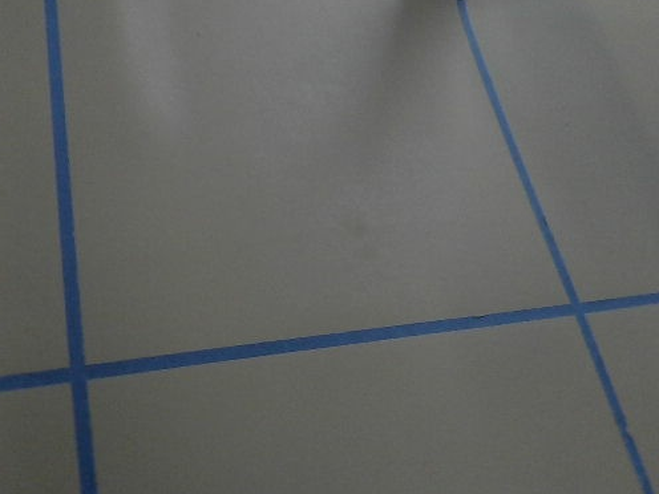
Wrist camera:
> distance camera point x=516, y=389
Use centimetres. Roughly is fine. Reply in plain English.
From the viewpoint of this photo, point x=516, y=389 is 48 cm away.
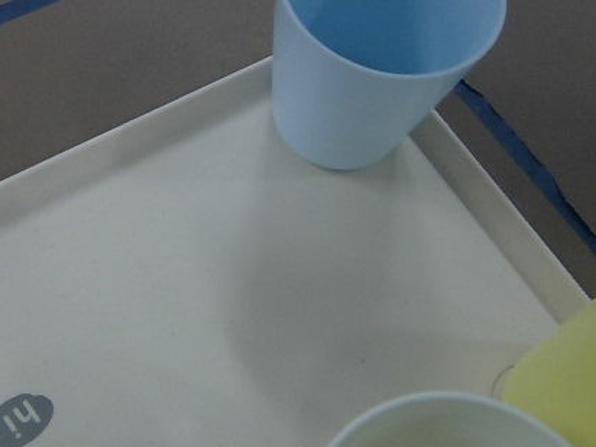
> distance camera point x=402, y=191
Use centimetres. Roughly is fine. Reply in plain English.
From the viewpoint of this photo, point x=402, y=191 is 29 cm away.
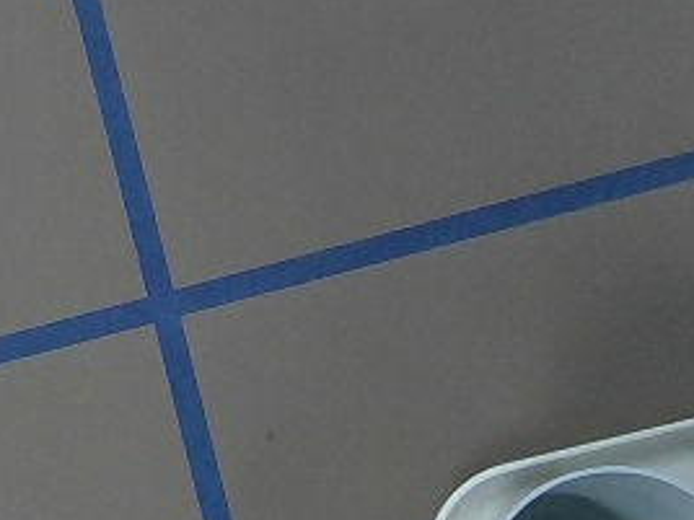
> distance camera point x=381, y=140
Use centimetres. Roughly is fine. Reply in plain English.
From the viewpoint of this photo, point x=381, y=140 is 44 cm away.
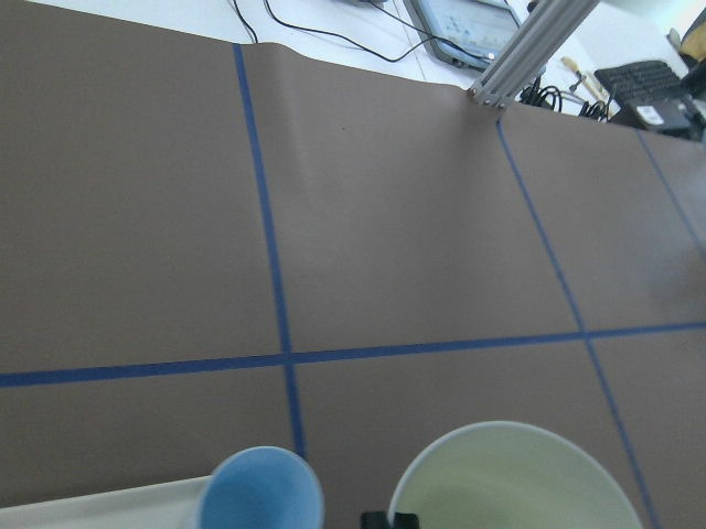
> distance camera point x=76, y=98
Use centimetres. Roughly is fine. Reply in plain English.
From the viewpoint of this photo, point x=76, y=98 is 48 cm away.
